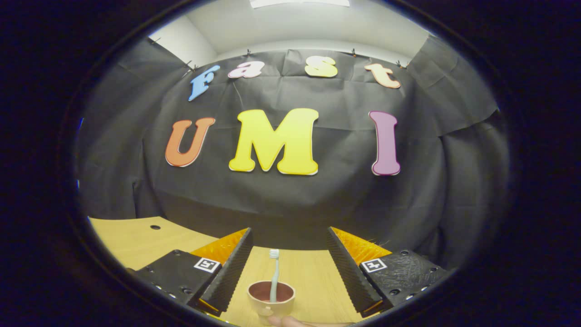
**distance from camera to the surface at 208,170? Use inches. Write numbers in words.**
Twenty-one inches

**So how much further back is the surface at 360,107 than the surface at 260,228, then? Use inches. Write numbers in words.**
Three inches

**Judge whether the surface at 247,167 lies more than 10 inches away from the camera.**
Yes

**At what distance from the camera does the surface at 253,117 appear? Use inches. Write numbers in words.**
Twenty-four inches

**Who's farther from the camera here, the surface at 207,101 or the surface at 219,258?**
The surface at 207,101

